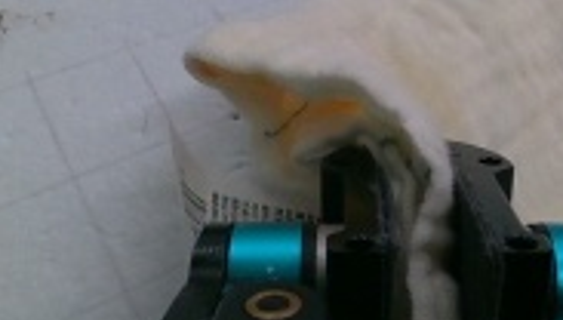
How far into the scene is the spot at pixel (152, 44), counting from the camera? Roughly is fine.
The camera is 0.14 m from the spot at pixel (152, 44).

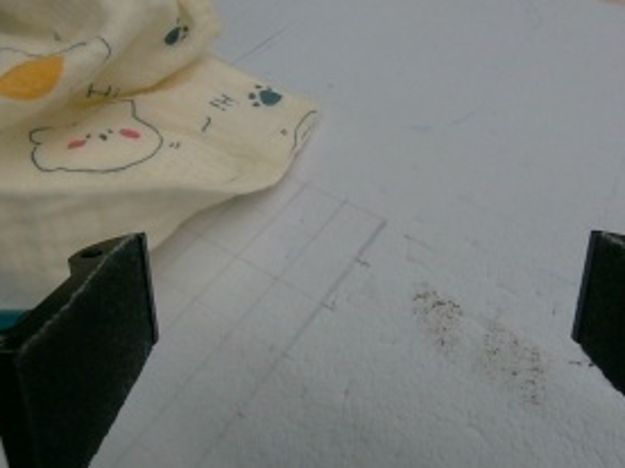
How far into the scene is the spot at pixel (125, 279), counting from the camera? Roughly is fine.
The camera is 0.09 m from the spot at pixel (125, 279).

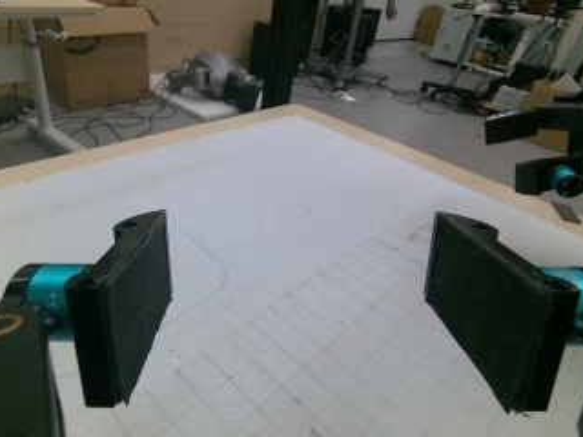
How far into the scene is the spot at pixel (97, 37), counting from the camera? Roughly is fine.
The camera is 2.04 m from the spot at pixel (97, 37).

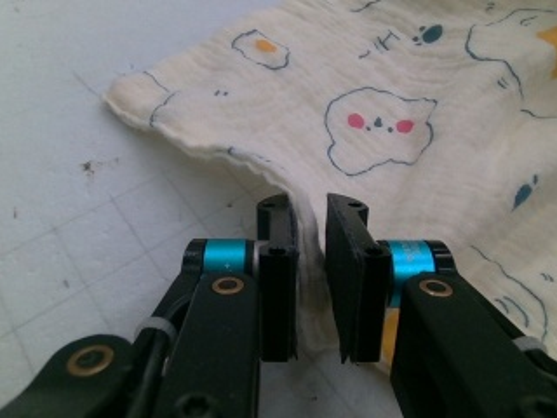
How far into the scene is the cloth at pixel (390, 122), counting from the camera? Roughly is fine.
The camera is 0.16 m from the cloth at pixel (390, 122).

